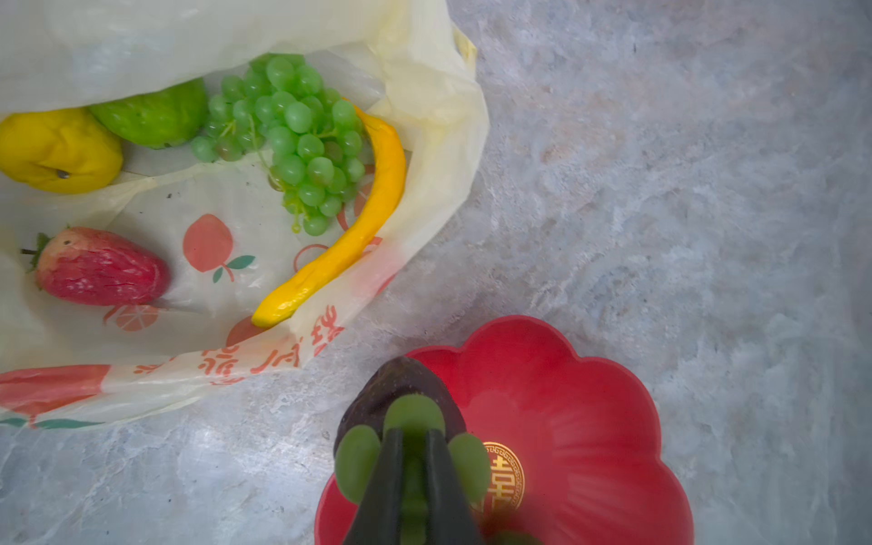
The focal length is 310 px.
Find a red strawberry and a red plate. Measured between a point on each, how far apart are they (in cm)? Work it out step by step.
Red strawberry: at (99, 266), depth: about 20.8 cm
Red plate: at (590, 424), depth: about 24.5 cm
Difference across the image: about 37.6 cm
Depth difference = 24.5 - 20.8 = 3.7 cm
Distance = sqrt(difference across the image^2 + depth difference^2) = sqrt(37.6^2 + 3.7^2) = 37.8 cm
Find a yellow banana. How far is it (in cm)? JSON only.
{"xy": [368, 222], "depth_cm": 23.6}
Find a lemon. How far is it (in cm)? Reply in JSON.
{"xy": [56, 151], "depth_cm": 19.9}
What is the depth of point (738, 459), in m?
0.275
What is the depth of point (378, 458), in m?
0.080
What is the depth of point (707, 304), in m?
0.287
